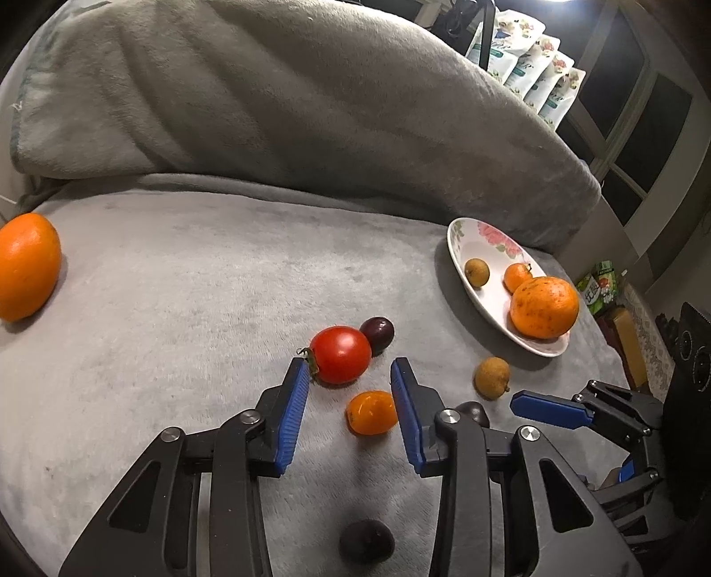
**If I'm looking through this camera, how far away is the red tomato, in inches?**
Approx. 5 in

**With the gripper opened to 2 in, will the red tomato fit between the fingers?**
Yes

**Quick one: depth of the large orange at pixel (x=544, y=305), in inches?**
Approx. 8 in

**From the camera's point of view, is the grey blanket at pixel (x=317, y=96) or the little tangerine at pixel (x=371, y=413) farther away?**
The grey blanket

